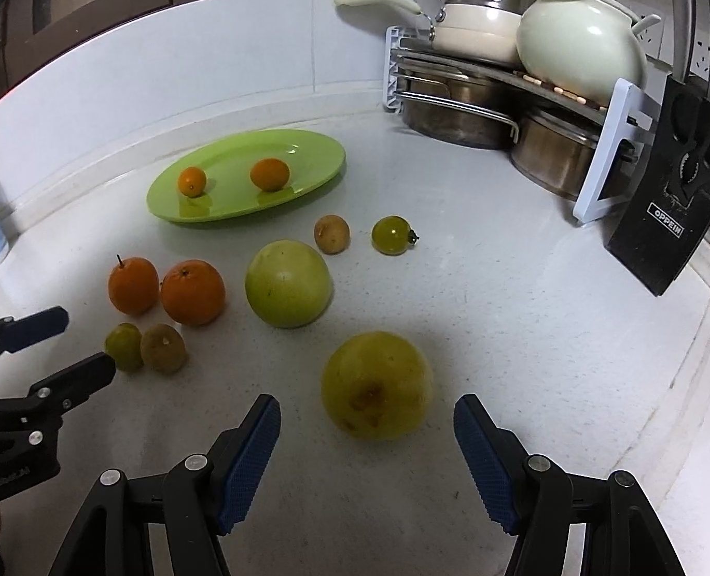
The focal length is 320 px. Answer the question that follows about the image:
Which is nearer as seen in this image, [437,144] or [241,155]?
[241,155]

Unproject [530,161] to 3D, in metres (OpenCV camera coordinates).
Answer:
(0.215, -0.162, 0.334)

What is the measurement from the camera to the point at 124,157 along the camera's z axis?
14.60 inches

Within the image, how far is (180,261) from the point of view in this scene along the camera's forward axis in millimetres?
231

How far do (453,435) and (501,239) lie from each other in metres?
0.18

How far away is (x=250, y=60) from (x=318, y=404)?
19.31 inches

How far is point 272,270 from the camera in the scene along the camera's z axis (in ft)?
0.53

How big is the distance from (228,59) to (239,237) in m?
0.34

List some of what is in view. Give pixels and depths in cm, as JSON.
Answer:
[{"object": "yellow-green fruit", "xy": [377, 391], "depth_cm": 11.0}]

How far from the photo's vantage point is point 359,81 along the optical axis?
1.562 feet

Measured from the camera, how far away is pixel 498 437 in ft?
0.26

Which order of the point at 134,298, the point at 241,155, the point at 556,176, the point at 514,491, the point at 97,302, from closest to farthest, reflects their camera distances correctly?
the point at 514,491
the point at 134,298
the point at 97,302
the point at 556,176
the point at 241,155

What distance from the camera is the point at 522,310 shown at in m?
0.20

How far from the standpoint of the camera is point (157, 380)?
0.16m

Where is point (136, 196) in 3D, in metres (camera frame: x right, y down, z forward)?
(-0.276, -0.121, 0.324)

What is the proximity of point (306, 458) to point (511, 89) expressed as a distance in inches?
18.15

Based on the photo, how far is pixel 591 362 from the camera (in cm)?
16.4

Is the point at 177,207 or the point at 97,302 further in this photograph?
the point at 177,207
